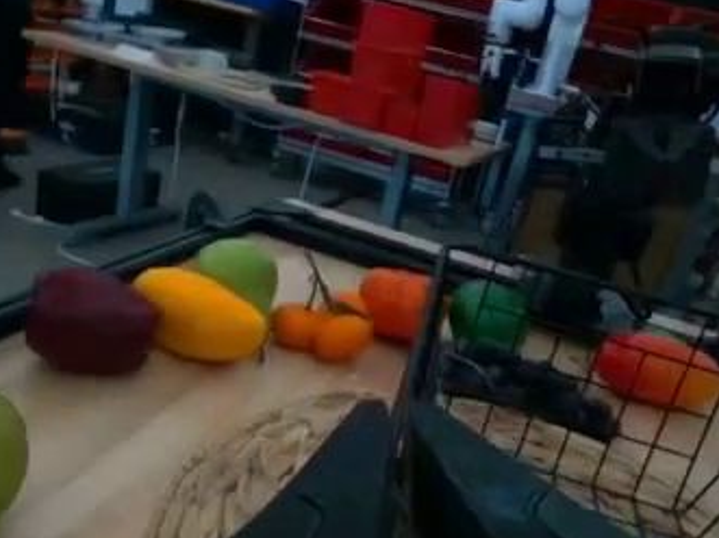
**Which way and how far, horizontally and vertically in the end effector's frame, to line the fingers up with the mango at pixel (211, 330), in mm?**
left: 101 mm, down: 116 mm

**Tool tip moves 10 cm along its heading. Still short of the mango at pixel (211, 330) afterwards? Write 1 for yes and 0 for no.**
1

